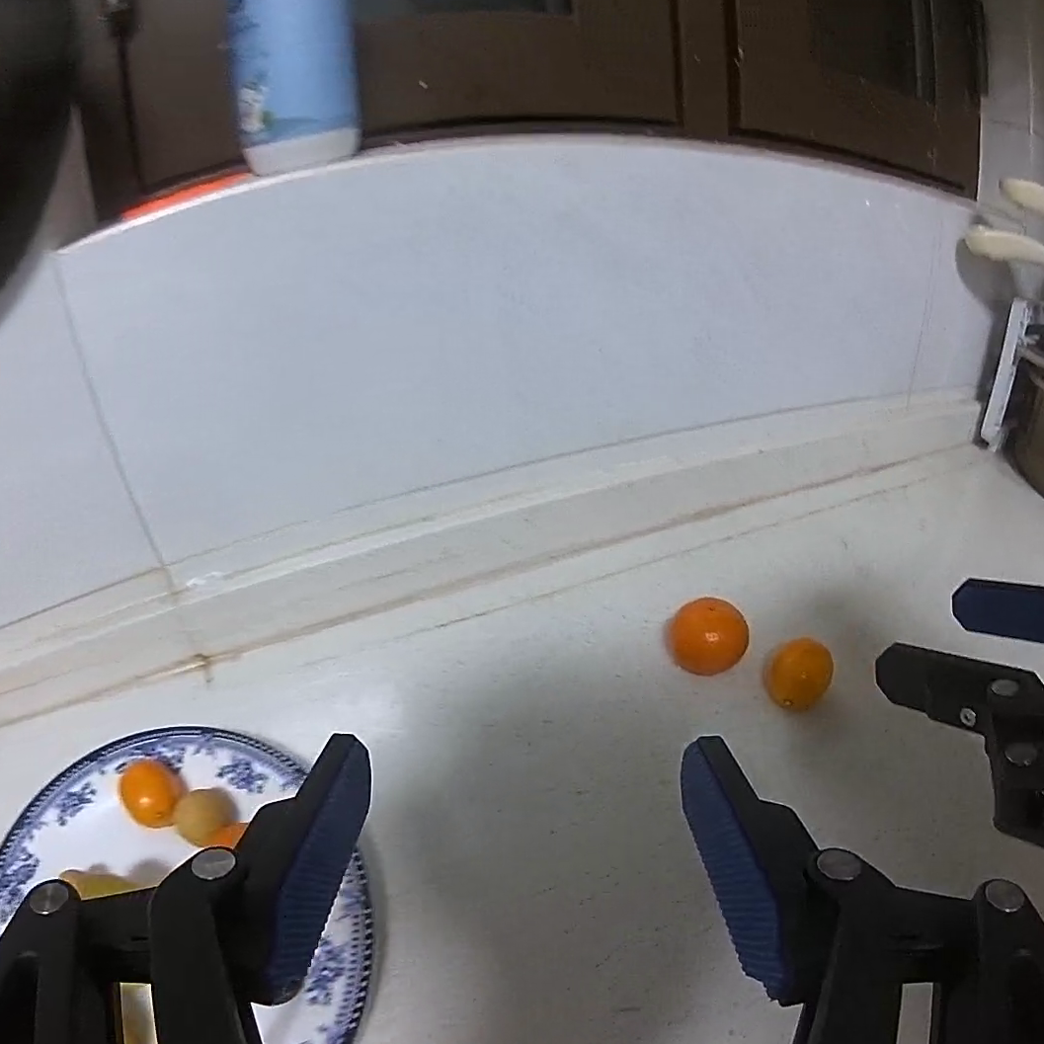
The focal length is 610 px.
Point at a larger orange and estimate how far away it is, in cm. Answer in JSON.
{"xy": [710, 635], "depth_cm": 28.4}
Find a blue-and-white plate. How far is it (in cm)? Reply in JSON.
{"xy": [74, 827], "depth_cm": 22.8}
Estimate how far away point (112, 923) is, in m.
0.063
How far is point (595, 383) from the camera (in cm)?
33.5
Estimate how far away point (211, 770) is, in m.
0.257
